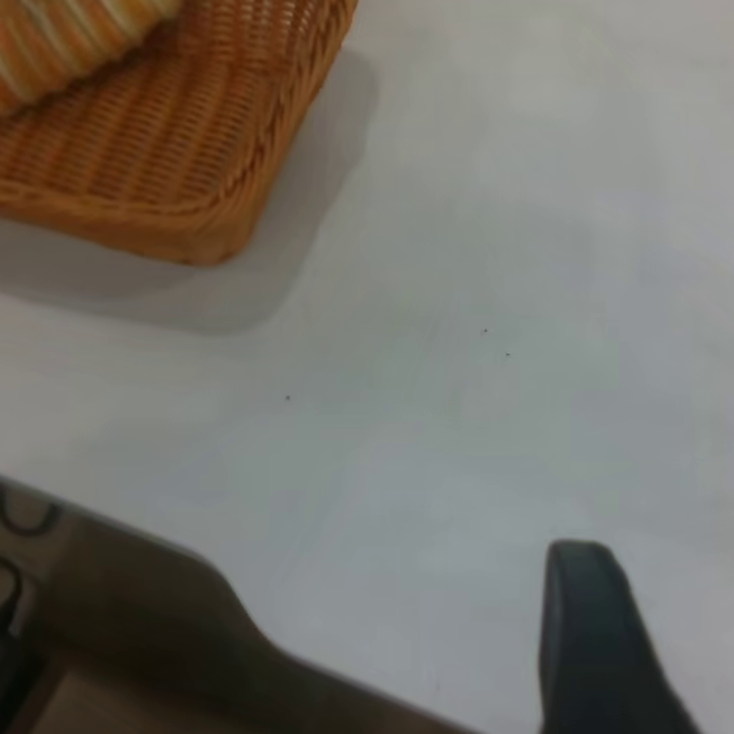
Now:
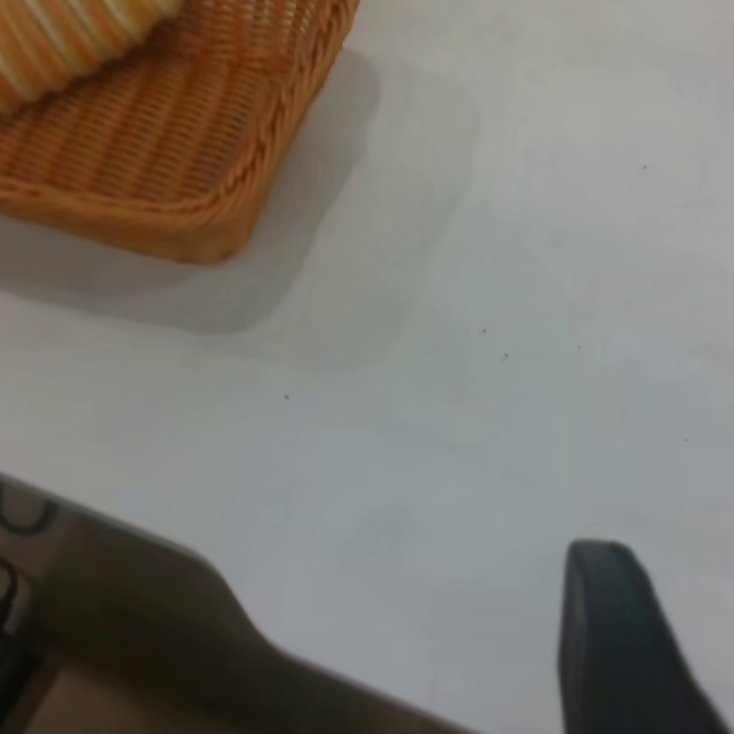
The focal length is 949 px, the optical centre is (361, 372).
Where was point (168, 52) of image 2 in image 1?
[167, 53]
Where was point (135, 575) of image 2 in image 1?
[139, 576]
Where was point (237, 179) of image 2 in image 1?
[236, 180]
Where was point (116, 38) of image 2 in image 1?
[115, 39]
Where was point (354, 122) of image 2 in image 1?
[354, 122]
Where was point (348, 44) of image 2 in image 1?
[347, 44]
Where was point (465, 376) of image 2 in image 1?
[467, 376]
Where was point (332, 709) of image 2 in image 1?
[337, 709]
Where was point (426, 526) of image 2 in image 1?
[429, 527]
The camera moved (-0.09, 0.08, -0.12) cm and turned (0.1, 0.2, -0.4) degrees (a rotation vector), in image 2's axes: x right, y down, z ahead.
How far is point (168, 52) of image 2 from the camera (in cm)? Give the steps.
In image 1: (167, 53)
Lens distortion: small
With the camera's turn undone = (167, 53) rotated by (-0.1, -0.2, 0.4) degrees = (166, 53)
Disparity in x = 166 - 168 = -2 px, too small to triangulate
Depth by eye ~ 52.9 cm
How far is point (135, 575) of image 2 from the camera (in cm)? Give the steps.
In image 1: (139, 576)
Lens distortion: small
With the camera's turn undone = (139, 576) rotated by (-0.1, -0.2, 0.4) degrees = (134, 576)
Disparity in x = 134 - 135 = -1 px, too small to triangulate
Depth by eye ~ 113.3 cm
